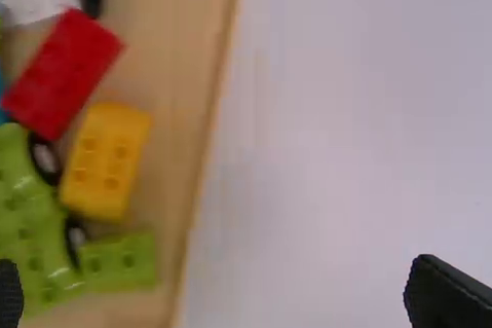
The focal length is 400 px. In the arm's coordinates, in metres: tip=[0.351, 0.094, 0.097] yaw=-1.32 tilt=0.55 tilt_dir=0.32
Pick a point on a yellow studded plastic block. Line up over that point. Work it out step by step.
Yellow studded plastic block: at (107, 148)
Where the gripper would land: (225, 218)
Error right in the picture ≈ -0.058 m
Error up in the picture ≈ 0.038 m
Picture right, in the arm's axes = (cos(yaw), sin(yaw)) = (cos(-1.32), sin(-1.32)) = (0.248, -0.969)
Picture up, in the arm's axes = (-sin(yaw), cos(yaw)) = (0.969, 0.248)
Move = error right · picture right + error up · picture up = -0.058 · (0.248, -0.969) + 0.038 · (0.969, 0.248) = (0.022, 0.066) m
Target = tip + move = (0.351, 0.094) + (0.022, 0.066) = (0.373, 0.160) m
Distance to move = √(0.022² + 0.066²) = 0.070 m
Lined up before the move (within 0.02 m)? 0.070 ≥ 0.02, so no
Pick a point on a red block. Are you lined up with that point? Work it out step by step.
Red block: at (77, 53)
Where the gripper would land: (225, 218)
Error right in the picture ≈ -0.075 m
Error up in the picture ≈ 0.086 m
Picture right, in the arm's axes = (cos(yaw), sin(yaw)) = (cos(-1.32), sin(-1.32)) = (0.248, -0.969)
Picture up, in the arm's axes = (-sin(yaw), cos(yaw)) = (0.969, 0.248)
Move = error right · picture right + error up · picture up = -0.075 · (0.248, -0.969) + 0.086 · (0.969, 0.248) = (0.065, 0.094) m
Target = tip + move = (0.351, 0.094) + (0.065, 0.094) = (0.416, 0.188) m
Distance to move = √(0.065² + 0.094²) = 0.114 m
Lined up (within 0.02 m)? 0.114 ≥ 0.02, so no
